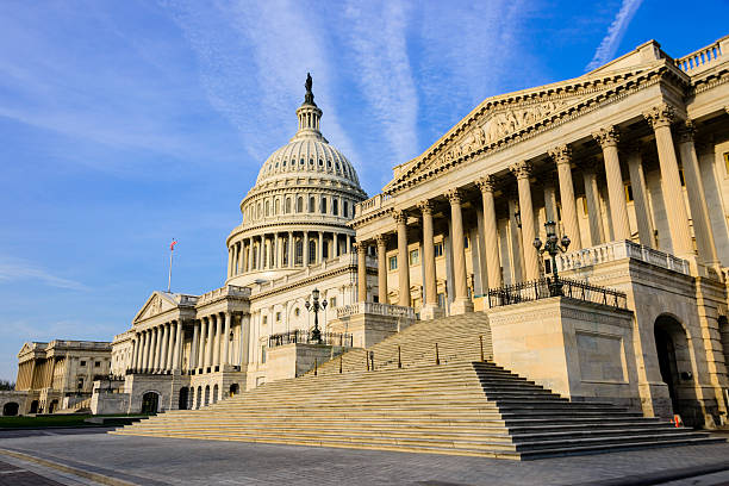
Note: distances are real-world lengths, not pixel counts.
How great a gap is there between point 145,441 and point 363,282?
93.7 feet

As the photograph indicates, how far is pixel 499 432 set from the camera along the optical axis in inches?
623

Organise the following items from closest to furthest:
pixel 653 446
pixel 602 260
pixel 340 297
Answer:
pixel 653 446 → pixel 602 260 → pixel 340 297

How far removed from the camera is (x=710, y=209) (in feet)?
107

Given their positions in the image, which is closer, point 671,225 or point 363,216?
point 671,225

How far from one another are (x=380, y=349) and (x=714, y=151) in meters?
22.8

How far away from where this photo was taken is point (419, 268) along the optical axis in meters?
53.2

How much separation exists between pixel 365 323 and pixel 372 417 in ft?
61.1

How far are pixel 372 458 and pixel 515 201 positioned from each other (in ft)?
101

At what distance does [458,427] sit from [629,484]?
7329 mm

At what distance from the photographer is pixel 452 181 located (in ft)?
139

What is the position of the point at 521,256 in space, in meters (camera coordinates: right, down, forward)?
(11.51, 1.01, 41.62)

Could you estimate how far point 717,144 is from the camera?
33219mm

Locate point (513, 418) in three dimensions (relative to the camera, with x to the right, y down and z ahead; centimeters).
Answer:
(450, 529, 1705)

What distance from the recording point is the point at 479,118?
135 feet

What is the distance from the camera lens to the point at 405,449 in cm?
1680

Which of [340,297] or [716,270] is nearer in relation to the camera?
[716,270]

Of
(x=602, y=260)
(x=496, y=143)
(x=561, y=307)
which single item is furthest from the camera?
(x=496, y=143)

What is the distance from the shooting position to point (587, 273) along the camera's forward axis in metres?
26.0

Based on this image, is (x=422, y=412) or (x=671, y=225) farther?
(x=671, y=225)

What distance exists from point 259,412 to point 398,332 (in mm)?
13307

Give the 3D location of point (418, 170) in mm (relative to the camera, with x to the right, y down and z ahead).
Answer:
(4369, -5809, 45656)

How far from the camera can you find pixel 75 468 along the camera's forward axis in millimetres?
14078
